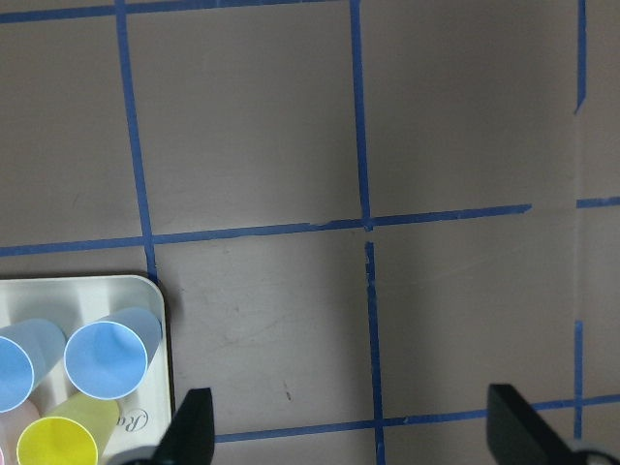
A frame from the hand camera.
**How far forward until the jaws are level with the cup near (110, 351)?**
I'd say 30.8 cm.

**Which side would I find the cup near (110, 351) on relative to my fingers, left or right?**
I'd say left.

